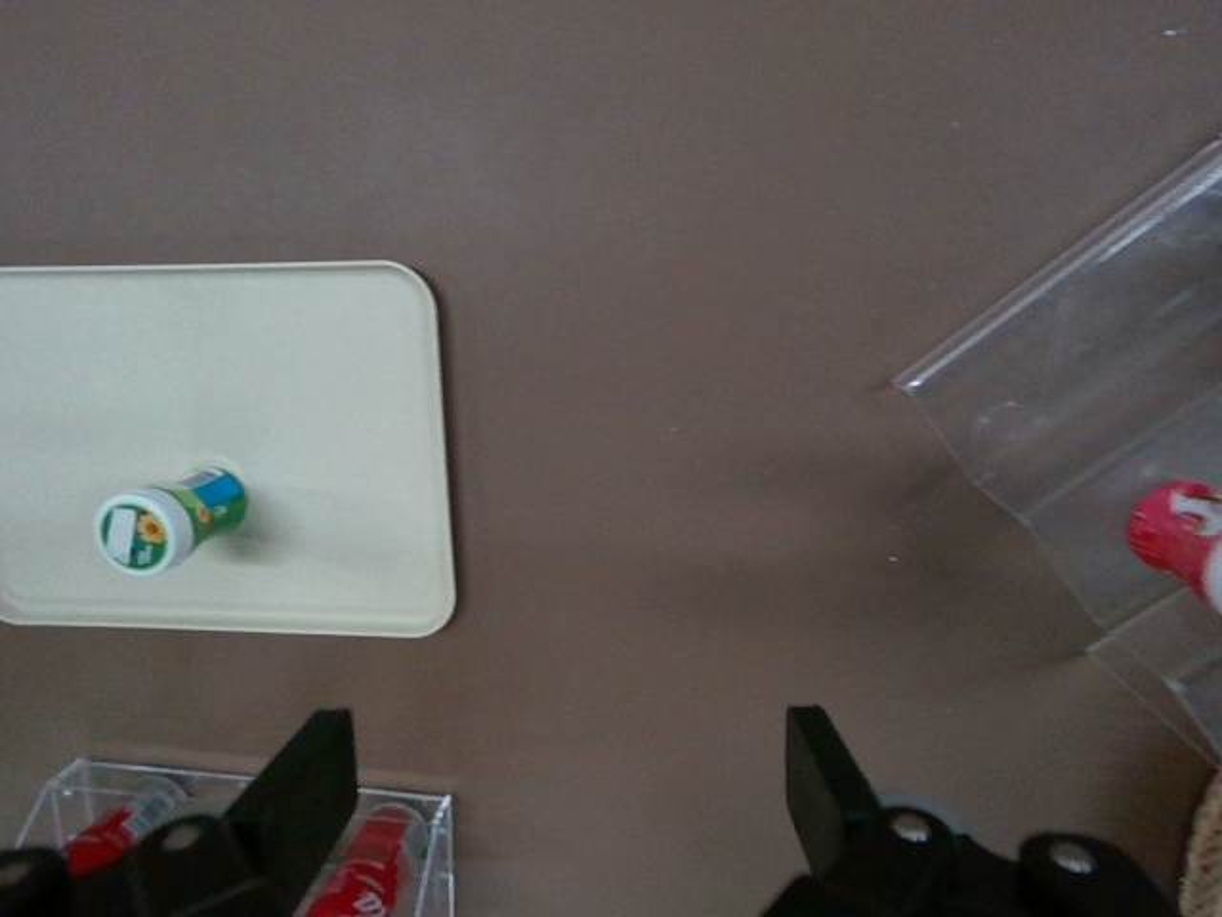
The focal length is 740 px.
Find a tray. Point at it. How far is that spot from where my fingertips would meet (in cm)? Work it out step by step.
Where the fingertips would meet: pixel (573, 712), depth ≈ 15.5 cm
Tray: pixel (323, 383), depth ≈ 50.8 cm
Ahead = object depth - fingertip depth = 50.8 - 15.5 = 35.3 cm
Right of the fingertips ≈ -19.5 cm
Down from the fingertips ≈ -10.6 cm
Total distance = √(ahead² + right² + down²) = √(35.3² + (-19.5)² + (-10.6)²) = 41.7 cm
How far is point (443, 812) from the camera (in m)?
0.576
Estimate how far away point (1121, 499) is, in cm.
48.2
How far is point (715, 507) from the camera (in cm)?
50.7
